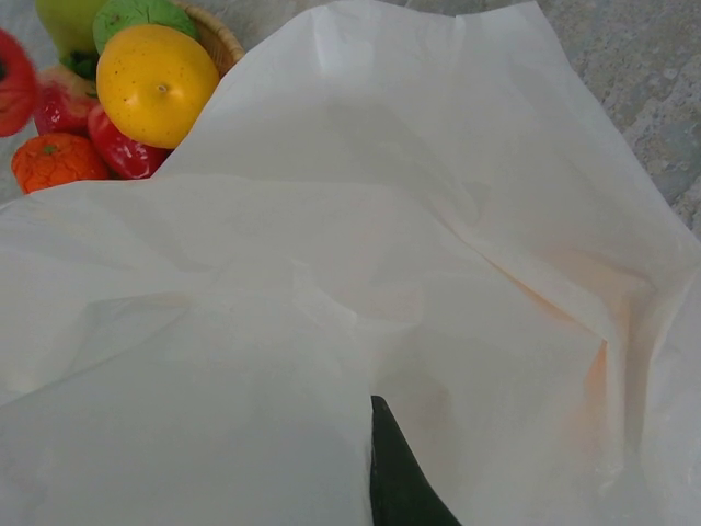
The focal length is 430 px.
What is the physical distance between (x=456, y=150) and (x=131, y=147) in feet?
0.79

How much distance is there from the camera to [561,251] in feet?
0.68

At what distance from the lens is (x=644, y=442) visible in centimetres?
17.5

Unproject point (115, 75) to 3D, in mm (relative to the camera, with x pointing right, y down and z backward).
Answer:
(-145, -115, -258)

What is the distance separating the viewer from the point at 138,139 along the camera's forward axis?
285 millimetres

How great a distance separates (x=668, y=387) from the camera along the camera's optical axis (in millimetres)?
175

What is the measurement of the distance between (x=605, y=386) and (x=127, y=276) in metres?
0.21

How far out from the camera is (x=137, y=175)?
32.8 centimetres

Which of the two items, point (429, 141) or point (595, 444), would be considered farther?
point (429, 141)

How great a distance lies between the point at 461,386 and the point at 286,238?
0.357 feet

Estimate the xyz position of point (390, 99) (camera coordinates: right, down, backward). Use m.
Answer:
(0.019, -0.085, -0.222)

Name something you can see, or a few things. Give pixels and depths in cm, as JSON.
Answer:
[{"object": "yellow fruit", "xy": [157, 83], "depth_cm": 25.7}, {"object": "basket", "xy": [217, 37], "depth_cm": 32.1}]

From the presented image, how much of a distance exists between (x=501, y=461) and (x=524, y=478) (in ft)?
0.04

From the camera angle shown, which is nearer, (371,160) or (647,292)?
(647,292)

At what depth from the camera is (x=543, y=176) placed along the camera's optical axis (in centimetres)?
21.4

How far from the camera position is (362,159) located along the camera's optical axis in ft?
0.75

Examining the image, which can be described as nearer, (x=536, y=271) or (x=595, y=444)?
(x=595, y=444)

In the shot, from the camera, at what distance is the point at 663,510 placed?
0.547ft
